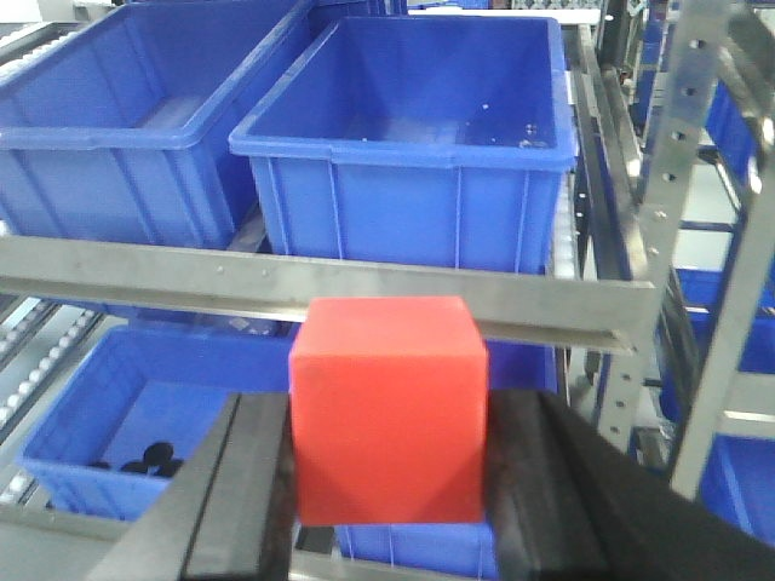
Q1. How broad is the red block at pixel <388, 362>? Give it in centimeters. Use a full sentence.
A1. The red block at pixel <388, 362> is approximately 3.4 cm in width.

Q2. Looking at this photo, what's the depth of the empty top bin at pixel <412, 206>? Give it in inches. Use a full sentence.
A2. The estimated depth of the empty top bin at pixel <412, 206> from the camera is 25.9 in.

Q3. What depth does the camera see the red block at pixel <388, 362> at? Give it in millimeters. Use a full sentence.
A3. The distance between the lens and the red block at pixel <388, 362> is 98 mm.

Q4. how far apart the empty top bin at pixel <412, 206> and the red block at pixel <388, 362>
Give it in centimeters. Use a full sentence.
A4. The distance of the empty top bin at pixel <412, 206> from the red block at pixel <388, 362> is about 56.6 cm.

